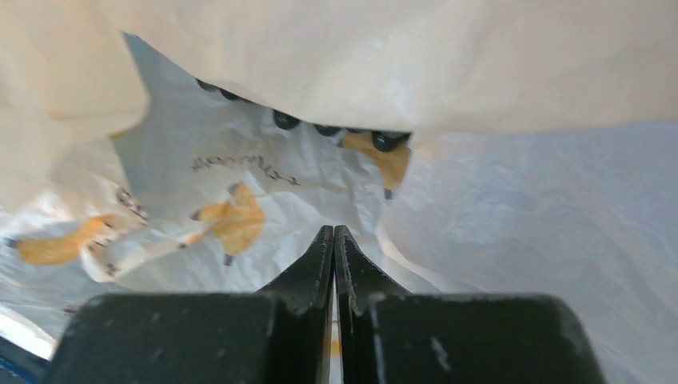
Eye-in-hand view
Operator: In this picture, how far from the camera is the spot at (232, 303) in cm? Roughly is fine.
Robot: 3 centimeters
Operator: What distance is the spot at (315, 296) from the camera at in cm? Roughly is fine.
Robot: 8 centimeters
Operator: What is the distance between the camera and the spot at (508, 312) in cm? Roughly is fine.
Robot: 3 centimeters
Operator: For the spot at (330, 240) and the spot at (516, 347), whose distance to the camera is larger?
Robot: the spot at (330, 240)
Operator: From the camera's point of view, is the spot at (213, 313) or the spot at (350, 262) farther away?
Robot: the spot at (350, 262)
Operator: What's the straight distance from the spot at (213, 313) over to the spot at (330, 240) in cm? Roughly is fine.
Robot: 9 centimeters
